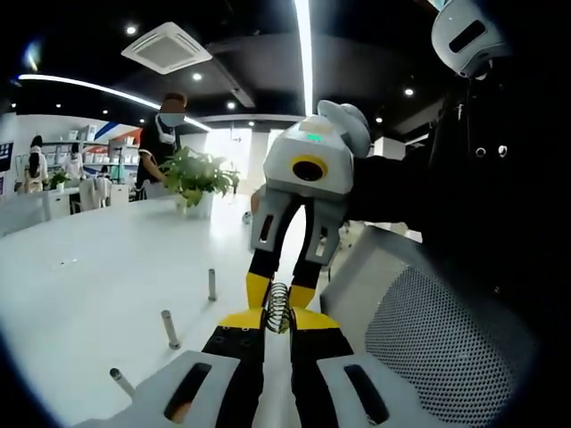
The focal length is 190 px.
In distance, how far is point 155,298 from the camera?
248 millimetres

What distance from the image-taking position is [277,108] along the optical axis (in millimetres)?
4171

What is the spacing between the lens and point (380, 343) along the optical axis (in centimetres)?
16.6

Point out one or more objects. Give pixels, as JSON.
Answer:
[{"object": "spring", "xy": [279, 308]}]

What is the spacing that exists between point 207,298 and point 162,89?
464.8 cm

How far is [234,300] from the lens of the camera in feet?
0.983

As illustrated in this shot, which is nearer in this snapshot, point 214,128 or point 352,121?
point 352,121

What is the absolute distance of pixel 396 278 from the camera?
0.711 feet

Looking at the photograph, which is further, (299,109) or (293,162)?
(299,109)

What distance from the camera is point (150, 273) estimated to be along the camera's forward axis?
31.5 cm

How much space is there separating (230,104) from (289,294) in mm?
5098

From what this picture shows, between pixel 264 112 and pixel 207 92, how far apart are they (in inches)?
62.89

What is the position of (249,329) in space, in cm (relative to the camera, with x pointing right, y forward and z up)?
(-1.7, 8.2, -5.4)

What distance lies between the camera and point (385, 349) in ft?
0.501

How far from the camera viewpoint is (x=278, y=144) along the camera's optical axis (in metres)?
0.124

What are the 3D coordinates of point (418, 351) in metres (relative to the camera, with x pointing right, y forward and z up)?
(0.126, 0.110, -0.122)

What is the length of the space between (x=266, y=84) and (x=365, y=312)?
4.192 meters

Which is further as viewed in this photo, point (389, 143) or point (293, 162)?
point (389, 143)
